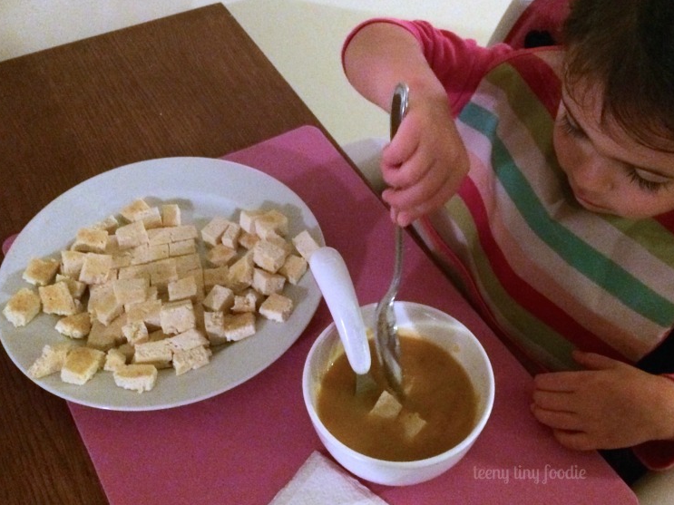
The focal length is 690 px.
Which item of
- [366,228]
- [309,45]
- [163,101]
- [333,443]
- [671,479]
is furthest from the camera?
[309,45]

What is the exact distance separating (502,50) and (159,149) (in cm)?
46

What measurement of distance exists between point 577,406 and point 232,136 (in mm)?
516

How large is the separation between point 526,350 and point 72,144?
24.0 inches

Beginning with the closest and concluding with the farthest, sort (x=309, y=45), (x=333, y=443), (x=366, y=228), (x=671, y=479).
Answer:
(x=333, y=443) → (x=671, y=479) → (x=366, y=228) → (x=309, y=45)

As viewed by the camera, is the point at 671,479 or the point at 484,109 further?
the point at 484,109

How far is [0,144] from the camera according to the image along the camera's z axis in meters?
0.85

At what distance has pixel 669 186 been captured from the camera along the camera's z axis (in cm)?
63

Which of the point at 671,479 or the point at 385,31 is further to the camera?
the point at 385,31

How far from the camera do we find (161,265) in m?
0.69

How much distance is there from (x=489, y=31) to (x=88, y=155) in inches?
43.8

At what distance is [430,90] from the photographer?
737 mm

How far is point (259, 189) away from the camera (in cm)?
76

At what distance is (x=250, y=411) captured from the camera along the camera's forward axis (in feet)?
2.02

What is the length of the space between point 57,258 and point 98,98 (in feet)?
0.95

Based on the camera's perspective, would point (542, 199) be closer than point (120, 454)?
No

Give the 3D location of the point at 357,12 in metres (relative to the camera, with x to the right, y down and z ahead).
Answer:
(0.04, -0.48, 1.36)

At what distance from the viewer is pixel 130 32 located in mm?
1005

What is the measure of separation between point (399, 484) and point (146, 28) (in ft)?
2.49

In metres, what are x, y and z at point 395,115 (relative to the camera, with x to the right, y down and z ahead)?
(0.05, -0.11, 0.57)

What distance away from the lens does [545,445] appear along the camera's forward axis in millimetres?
586

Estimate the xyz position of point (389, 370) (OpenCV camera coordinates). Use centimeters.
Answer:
(5, 10, 60)

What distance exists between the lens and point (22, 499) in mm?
579
